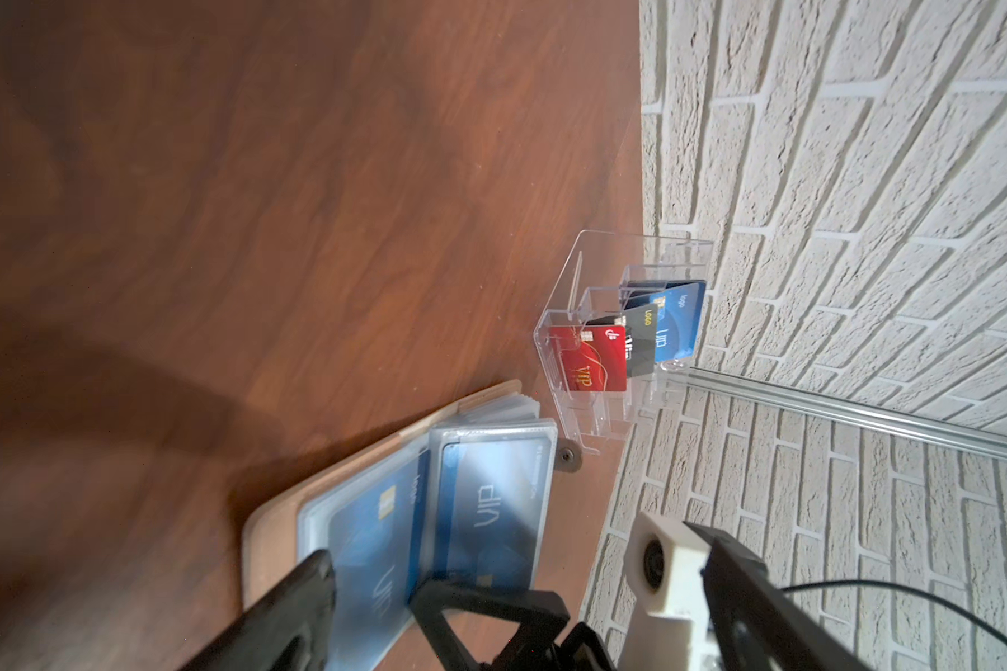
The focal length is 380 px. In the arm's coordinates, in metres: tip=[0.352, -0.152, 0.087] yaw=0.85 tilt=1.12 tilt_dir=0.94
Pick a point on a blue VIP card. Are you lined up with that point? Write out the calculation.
Blue VIP card: at (495, 473)
Where the gripper would land if lowered straight down: (339, 476)
Offset right in the picture ≈ 0.064 m
Offset up in the picture ≈ -0.040 m
Picture right, in the arm's axes = (cos(yaw), sin(yaw)) = (cos(0.85), sin(0.85)) = (0.660, 0.751)
Picture up, in the arm's axes = (-sin(yaw), cos(yaw)) = (-0.751, 0.660)
Move = offset right × picture right + offset up × picture up = 0.064 × (0.660, 0.751) + (-0.040) × (-0.751, 0.660) = (0.072, 0.022) m
New position = tip + move = (0.352, -0.152) + (0.072, 0.022) = (0.424, -0.130) m
Length of the move = √(0.072² + 0.022²) = 0.075 m
Lined up (within 0.02 m)? 0.075 ≥ 0.02, so no
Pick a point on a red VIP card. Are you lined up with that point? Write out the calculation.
Red VIP card: at (588, 348)
Where the gripper would land if lowered straight down: (339, 476)
Offset right in the picture ≈ 0.196 m
Offset up in the picture ≈ -0.028 m, after correcting for the viewing angle (in raw pixels, the point is above the landing spot)
Picture right, in the arm's axes = (cos(yaw), sin(yaw)) = (cos(0.85), sin(0.85)) = (0.660, 0.751)
Picture up, in the arm's axes = (-sin(yaw), cos(yaw)) = (-0.751, 0.660)
Move = offset right × picture right + offset up × picture up = 0.196 × (0.660, 0.751) + (-0.028) × (-0.751, 0.660) = (0.150, 0.129) m
New position = tip + move = (0.352, -0.152) + (0.150, 0.129) = (0.502, -0.023) m
Length of the move = √(0.150² + 0.129²) = 0.198 m
Lined up (within 0.02 m)? 0.198 ≥ 0.02, so no
